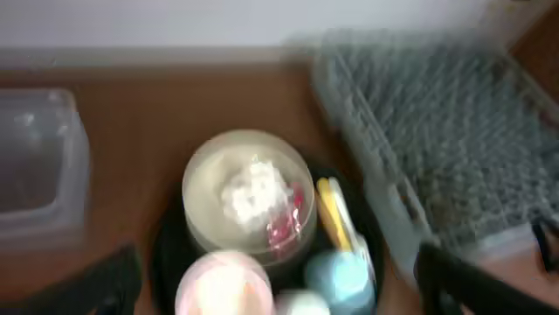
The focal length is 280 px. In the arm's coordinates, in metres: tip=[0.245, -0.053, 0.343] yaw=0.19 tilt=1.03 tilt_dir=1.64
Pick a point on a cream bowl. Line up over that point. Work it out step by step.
Cream bowl: at (247, 166)
Going straight down, the gripper lands: below the picture
Gap right in the picture ≈ 0.009 m
Gap up in the picture ≈ 0.230 m
Picture right, in the arm's axes = (cos(yaw), sin(yaw)) = (cos(0.19), sin(0.19)) = (0.982, 0.189)
Picture up, in the arm's axes = (-sin(yaw), cos(yaw)) = (-0.189, 0.982)
Move = gap right × picture right + gap up × picture up = 0.009 × (0.982, 0.189) + 0.230 × (-0.189, 0.982) = (-0.035, 0.228) m
Goal = tip + move = (0.245, -0.053) + (-0.035, 0.228) = (0.210, 0.175) m
Distance to move = √((-0.035)² + 0.228²) = 0.231 m
Already lined up (within 0.02 m)? 0.231 ≥ 0.02, so no
